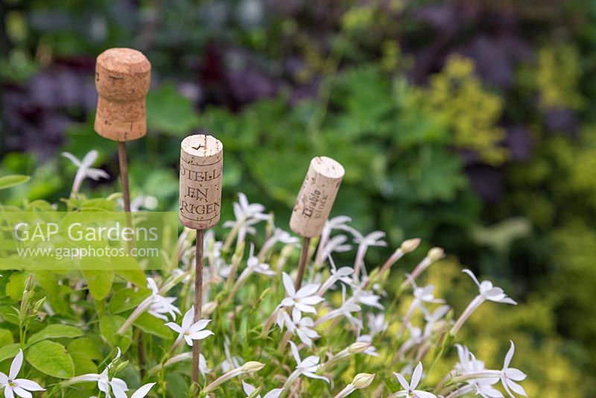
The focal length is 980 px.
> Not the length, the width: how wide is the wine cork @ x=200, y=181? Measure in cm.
2.1 cm
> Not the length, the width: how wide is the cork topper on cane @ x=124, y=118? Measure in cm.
2.8 cm
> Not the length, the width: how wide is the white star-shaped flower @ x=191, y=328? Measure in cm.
2.6 cm
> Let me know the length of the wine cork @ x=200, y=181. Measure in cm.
4.9 cm
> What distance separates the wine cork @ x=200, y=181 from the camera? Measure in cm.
50.9 cm
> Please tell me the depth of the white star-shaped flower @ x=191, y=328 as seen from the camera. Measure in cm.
53.2 cm
